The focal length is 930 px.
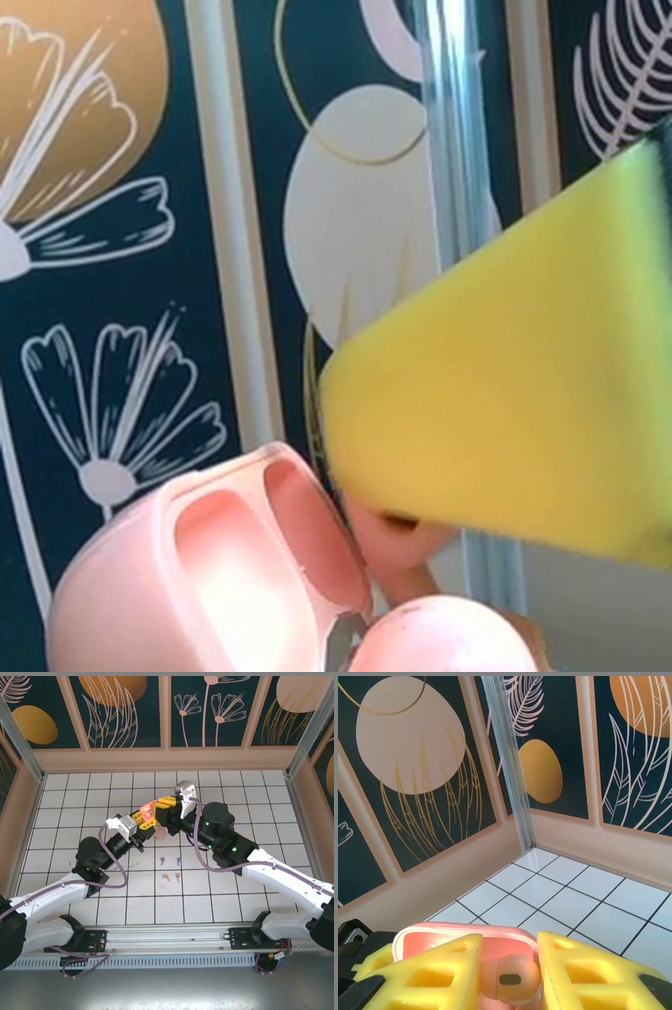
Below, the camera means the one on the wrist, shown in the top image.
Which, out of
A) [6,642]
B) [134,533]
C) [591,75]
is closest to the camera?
[134,533]

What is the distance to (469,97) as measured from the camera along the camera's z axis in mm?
860

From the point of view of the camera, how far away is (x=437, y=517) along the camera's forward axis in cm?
8.2

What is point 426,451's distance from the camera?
0.272 feet

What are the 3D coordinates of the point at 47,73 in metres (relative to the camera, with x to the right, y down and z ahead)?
(-0.180, -0.164, 0.621)

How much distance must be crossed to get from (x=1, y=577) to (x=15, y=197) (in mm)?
236

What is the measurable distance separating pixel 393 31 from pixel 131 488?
464 millimetres

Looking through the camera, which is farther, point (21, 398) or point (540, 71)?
point (540, 71)

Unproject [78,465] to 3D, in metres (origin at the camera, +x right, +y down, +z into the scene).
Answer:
(-0.169, 0.086, 0.624)

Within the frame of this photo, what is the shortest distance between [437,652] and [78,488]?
591 millimetres

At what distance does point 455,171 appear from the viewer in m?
0.868

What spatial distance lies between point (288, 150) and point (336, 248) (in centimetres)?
9.0

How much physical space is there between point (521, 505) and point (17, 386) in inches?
22.21

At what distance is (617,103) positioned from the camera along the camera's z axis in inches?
30.22

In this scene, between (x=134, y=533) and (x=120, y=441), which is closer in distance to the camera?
(x=134, y=533)

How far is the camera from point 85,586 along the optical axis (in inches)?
2.52

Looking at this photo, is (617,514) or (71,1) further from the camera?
(71,1)

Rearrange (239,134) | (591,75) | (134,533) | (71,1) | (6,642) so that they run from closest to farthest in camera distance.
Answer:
(134,533)
(6,642)
(71,1)
(239,134)
(591,75)

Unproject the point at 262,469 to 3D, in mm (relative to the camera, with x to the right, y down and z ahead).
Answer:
(-7, 13, 91)

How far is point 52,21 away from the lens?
62.4 centimetres

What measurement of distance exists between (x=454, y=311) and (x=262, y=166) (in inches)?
26.49

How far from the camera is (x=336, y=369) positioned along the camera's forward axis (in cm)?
9.0

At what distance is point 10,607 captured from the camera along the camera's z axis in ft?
1.926
